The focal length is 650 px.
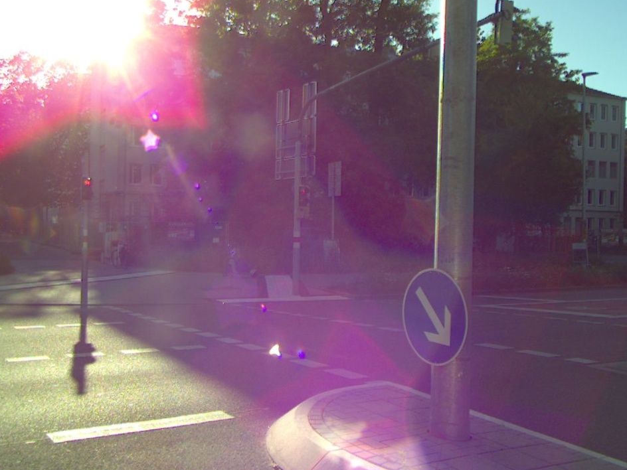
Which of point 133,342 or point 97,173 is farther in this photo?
point 97,173

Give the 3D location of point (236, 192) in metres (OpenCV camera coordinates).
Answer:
(-3.49, -1.84, 29.23)

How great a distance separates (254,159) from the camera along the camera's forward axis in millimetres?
31650

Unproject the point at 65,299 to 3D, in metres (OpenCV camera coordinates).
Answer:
(-6.00, 1.50, 15.19)

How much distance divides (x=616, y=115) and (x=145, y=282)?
3062 inches

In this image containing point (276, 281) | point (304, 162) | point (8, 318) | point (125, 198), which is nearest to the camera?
point (8, 318)

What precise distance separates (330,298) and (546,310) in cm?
532

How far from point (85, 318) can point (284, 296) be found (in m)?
6.65

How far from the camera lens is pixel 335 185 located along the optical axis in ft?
82.4

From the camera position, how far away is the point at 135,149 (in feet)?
180

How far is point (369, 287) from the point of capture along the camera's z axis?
62.4 ft

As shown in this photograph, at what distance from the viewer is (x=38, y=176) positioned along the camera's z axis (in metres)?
69.1

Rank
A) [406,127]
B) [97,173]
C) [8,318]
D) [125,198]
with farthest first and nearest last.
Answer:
[97,173] → [125,198] → [406,127] → [8,318]

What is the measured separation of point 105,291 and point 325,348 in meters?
10.2

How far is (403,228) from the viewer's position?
90.8 ft

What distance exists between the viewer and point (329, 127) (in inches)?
1331

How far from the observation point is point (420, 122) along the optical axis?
100ft

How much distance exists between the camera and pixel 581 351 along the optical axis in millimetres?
8727

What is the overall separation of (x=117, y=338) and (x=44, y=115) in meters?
64.3

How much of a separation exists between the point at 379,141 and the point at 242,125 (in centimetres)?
608

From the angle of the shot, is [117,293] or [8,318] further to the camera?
[117,293]

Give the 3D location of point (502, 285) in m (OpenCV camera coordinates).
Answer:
(5.87, 1.52, 21.74)

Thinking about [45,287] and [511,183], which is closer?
[45,287]
